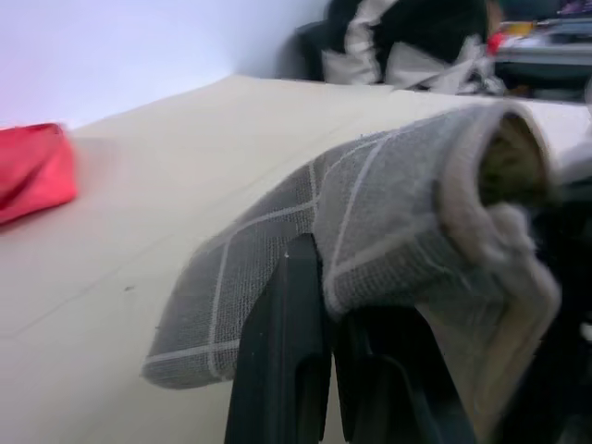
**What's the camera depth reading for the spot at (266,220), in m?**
Approximately 0.117 meters.

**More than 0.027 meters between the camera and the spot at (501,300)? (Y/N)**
Y.

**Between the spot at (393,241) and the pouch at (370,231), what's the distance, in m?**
Approximately 0.005 meters.

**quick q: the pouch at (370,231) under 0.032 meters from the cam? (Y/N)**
N.

